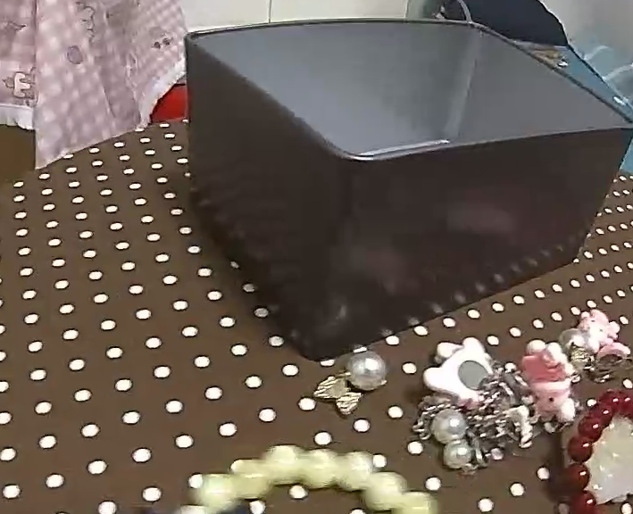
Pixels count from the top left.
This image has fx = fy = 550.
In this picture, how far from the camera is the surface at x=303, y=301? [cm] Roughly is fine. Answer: Approx. 15 cm
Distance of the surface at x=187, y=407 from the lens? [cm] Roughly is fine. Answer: Approx. 14 cm
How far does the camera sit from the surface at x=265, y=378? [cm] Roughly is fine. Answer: Approx. 16 cm
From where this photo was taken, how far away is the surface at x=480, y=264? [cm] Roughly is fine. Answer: Approx. 18 cm
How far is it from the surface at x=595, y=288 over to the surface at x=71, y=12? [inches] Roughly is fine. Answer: Approx. 24 in
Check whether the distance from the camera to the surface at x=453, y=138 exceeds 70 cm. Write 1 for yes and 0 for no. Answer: 0
